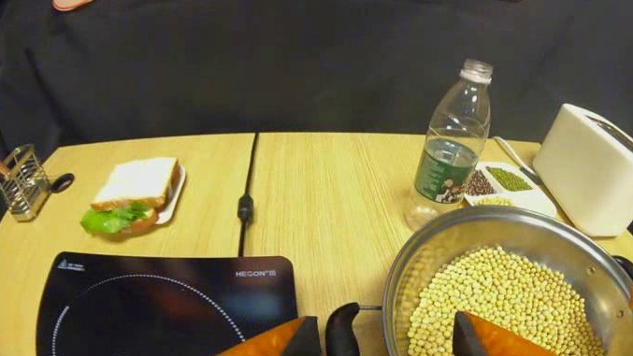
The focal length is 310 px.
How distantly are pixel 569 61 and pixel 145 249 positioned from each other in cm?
79.5

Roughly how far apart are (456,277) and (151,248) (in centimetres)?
33.4

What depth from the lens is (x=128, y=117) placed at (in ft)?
1.624

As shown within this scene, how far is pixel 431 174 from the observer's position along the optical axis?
0.923 ft

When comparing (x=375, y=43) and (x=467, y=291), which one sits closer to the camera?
(x=467, y=291)

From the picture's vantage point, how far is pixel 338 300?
0.847 ft

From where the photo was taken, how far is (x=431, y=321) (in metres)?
0.207

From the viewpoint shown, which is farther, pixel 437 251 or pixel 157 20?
pixel 157 20

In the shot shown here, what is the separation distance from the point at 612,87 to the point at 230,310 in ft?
2.714

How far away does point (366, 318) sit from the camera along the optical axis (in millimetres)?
240

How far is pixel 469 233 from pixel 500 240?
1.80 inches

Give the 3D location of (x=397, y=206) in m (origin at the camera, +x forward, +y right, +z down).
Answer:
(0.384, 0.107, 0.042)

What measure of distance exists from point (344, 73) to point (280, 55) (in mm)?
119

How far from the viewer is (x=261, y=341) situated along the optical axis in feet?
0.378

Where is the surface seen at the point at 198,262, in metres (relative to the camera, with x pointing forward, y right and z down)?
(0.245, -0.109, 0.082)

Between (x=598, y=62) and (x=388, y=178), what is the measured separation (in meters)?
0.556

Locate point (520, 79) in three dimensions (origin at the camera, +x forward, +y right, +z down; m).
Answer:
(0.459, 0.388, -0.231)

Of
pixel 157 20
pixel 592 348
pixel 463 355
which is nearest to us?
pixel 463 355

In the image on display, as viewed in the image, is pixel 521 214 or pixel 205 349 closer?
pixel 205 349

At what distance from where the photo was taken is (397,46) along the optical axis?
1.506ft

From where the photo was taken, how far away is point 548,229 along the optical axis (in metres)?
0.236

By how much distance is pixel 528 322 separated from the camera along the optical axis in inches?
7.74

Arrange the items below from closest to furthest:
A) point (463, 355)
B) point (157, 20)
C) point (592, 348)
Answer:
point (463, 355) < point (592, 348) < point (157, 20)
